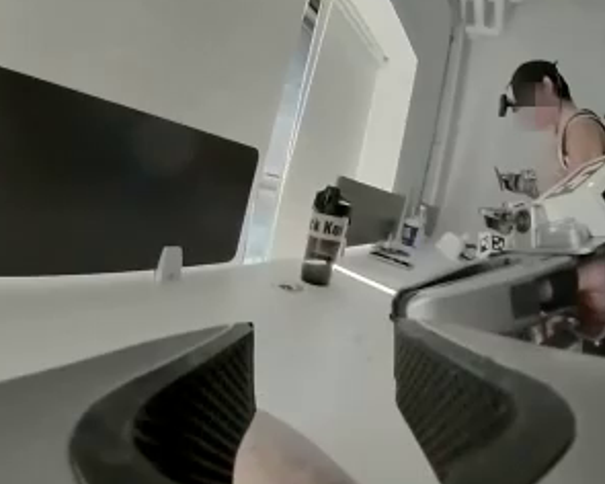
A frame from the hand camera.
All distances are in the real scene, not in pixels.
The segment joining point column 144, row 15 and point column 101, row 335 has a length of 55 cm.
From the viewpoint of this photo, point column 331, row 444 is 26 cm away.
Between point column 232, row 359 and point column 298, row 286, the one lying at greater depth is point column 298, row 286.
